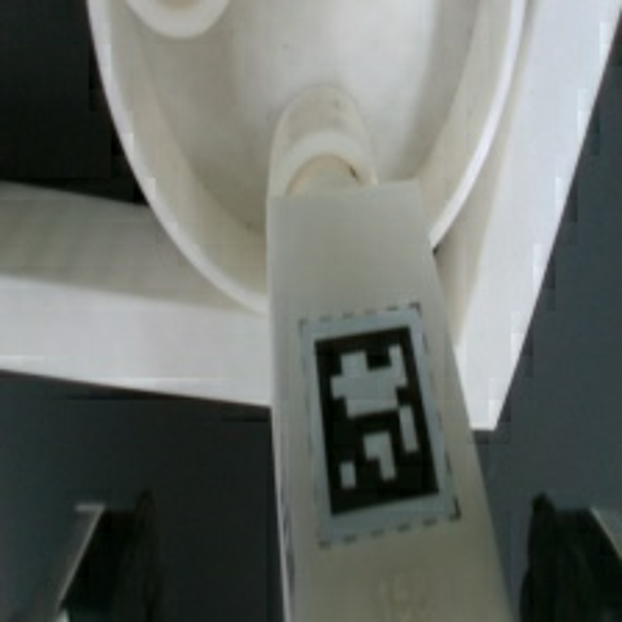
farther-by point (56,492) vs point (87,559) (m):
0.120
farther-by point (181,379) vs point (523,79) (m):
0.027
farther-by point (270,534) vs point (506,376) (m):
0.064
